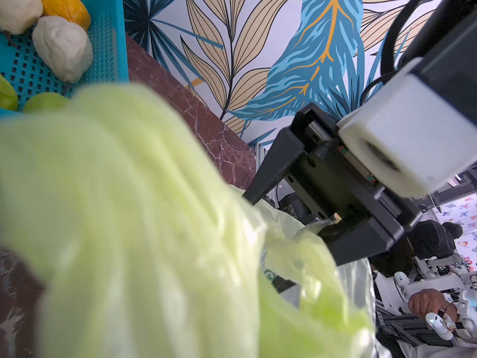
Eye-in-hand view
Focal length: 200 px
Question: How far laterally do the gripper fingers have to travel to be aligned with the teal basket at (18, 63)? Tell me briefly.
Answer: Around 0.324 m to the left.

Question: Given the gripper's current pointing direction, how far ahead of the fingertips is the teal basket at (18, 63)? Tell me briefly.
Answer: The teal basket at (18, 63): 0.274 m.

